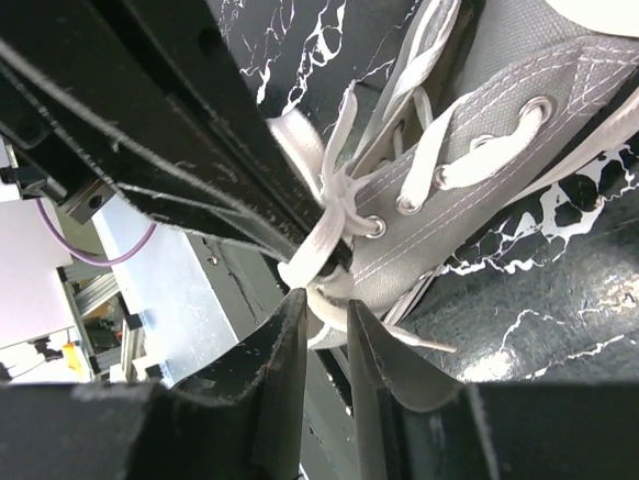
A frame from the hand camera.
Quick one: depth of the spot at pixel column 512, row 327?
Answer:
Close to 19.4 cm.
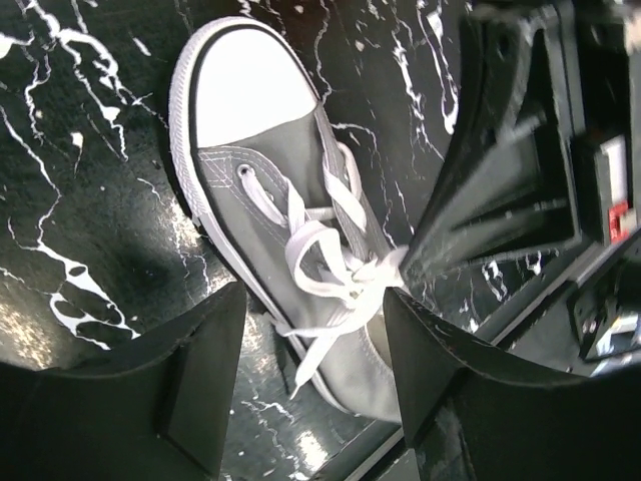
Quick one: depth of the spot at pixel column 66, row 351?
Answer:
Close to 19.6 cm.
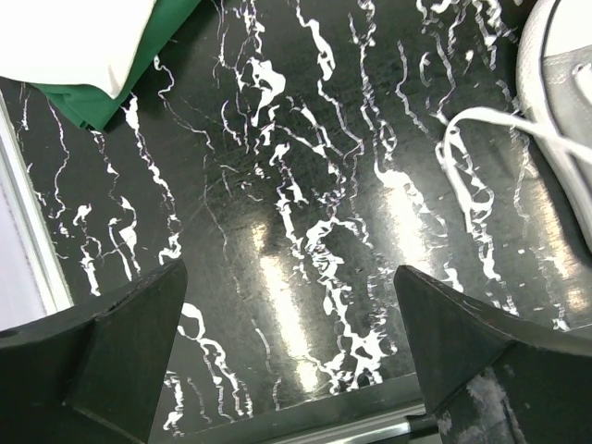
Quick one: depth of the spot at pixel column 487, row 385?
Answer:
Close to 7.6 cm.
